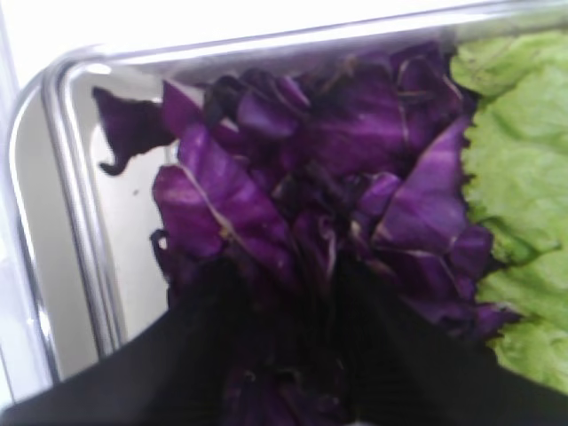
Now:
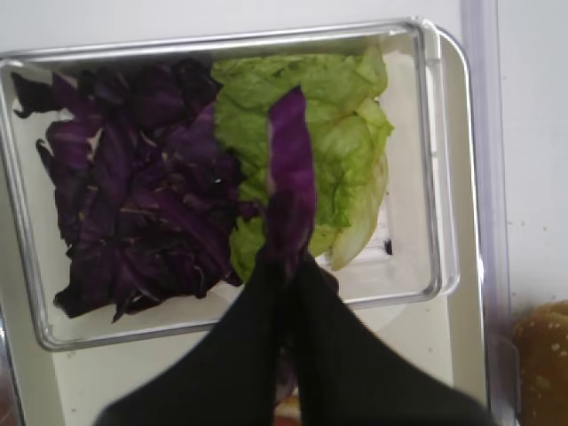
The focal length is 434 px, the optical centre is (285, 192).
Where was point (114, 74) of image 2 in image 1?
[279, 81]
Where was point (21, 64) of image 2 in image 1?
[109, 69]
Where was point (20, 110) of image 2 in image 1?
[110, 162]
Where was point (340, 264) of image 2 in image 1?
out of view
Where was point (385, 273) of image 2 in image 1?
out of view
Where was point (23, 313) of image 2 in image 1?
out of view
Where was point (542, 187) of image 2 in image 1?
out of view
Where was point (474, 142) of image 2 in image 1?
out of view
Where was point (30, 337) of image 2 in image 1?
out of view
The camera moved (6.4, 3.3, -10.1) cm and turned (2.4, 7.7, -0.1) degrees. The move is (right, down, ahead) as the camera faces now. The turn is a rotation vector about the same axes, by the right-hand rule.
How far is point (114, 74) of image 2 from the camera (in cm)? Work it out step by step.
Match in image 1: (279, 81)
Lens distortion: small
Corrected for the turn = (279, 81) rotated by (-2.4, -7.7, 0.1) degrees = (221, 99)
Disparity in x = 221 - 114 = 107 px
Pixels from centre = 221 - 285 = -64 px
Depth = (focal length × move right - pixels from centre × move ahead) / disparity = (434 × 6.4 - (-64) × (-10.1)) / 107 = (2777.6 - 646.4) / 107 = 2131.2 / 107 = 19.9 cm
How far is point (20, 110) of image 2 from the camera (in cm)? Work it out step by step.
Match in image 1: (110, 162)
Lens distortion: small
Corrected for the turn = (110, 162) rotated by (-2.4, -7.7, 0.1) degrees = (38, 178)
Disparity in y = 178 - 110 = 68 px
Pixels from centre = 178 - 192 = -14 px
Depth = (focal length × move down - pixels from centre × move ahead) / disparity = (434 × 3.3 - (-14) × (-10.1)) / 68 = (1432.2 - 141.4) / 68 = 1290.8 / 68 = 19.0 cm
